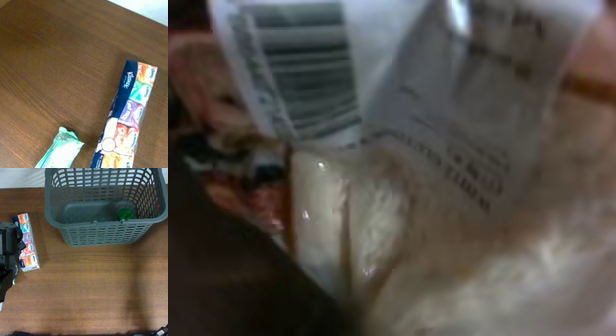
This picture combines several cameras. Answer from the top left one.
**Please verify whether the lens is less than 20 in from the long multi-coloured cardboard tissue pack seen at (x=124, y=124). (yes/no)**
yes

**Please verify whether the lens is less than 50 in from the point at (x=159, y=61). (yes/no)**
yes

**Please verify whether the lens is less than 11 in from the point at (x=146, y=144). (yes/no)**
no

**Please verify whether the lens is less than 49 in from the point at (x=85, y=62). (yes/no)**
yes

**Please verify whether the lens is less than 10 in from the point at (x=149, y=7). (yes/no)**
no

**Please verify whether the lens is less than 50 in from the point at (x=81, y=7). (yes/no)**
yes

